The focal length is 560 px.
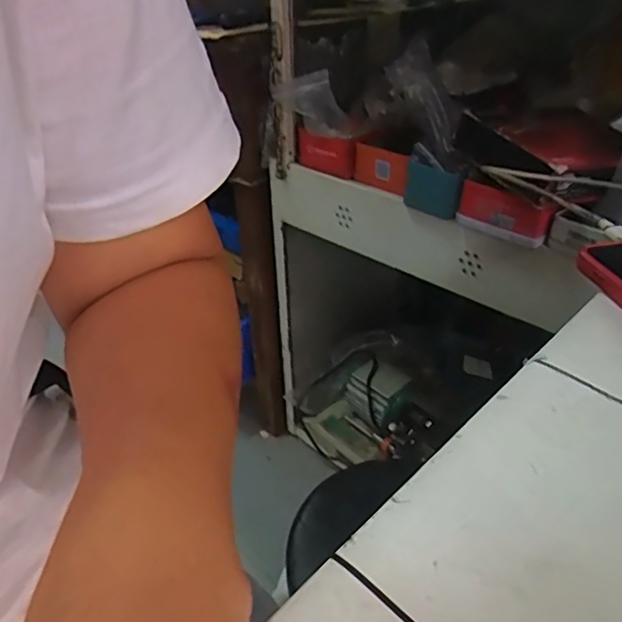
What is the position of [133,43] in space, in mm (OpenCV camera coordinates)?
(-63, -95, 198)

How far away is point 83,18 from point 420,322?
91.7cm

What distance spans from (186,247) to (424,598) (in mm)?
181

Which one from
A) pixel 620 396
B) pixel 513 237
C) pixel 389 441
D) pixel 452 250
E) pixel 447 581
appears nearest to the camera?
pixel 447 581

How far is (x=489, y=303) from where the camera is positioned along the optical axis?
674mm

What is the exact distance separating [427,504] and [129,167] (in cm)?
16.4

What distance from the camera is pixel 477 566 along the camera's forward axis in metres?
0.158

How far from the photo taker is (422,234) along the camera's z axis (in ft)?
2.259

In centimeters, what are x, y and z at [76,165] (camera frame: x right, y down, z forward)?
(-8.6, -5.3, 20.4)

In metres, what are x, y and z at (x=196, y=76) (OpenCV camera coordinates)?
(-0.051, -0.103, 0.244)

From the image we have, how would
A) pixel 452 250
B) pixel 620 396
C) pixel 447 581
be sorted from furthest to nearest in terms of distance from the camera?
pixel 452 250 > pixel 620 396 > pixel 447 581

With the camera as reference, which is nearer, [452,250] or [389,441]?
[452,250]

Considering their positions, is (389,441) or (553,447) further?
(389,441)

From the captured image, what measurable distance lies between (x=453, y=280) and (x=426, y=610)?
22.90 inches

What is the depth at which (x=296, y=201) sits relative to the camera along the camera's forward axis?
83.8 cm

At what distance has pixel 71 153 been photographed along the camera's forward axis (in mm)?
200

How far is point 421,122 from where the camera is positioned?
0.671 meters

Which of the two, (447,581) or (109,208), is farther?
(109,208)

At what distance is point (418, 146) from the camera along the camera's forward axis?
65.6 centimetres

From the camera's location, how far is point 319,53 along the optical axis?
2.667 ft

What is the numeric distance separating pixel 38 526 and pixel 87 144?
19.2 centimetres

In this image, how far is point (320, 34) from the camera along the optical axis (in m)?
0.805

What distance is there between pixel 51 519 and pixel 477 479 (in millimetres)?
216
